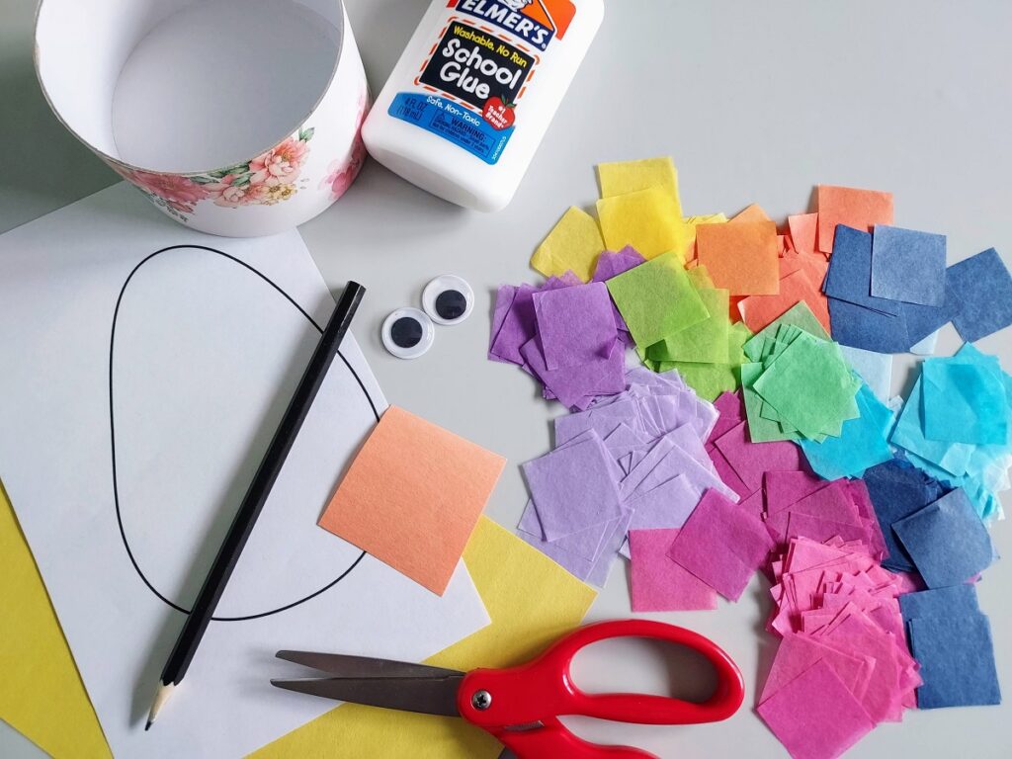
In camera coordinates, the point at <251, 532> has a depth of 17.3 inches.
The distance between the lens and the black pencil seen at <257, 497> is 16.9 inches.
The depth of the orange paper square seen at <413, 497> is 17.4 inches.
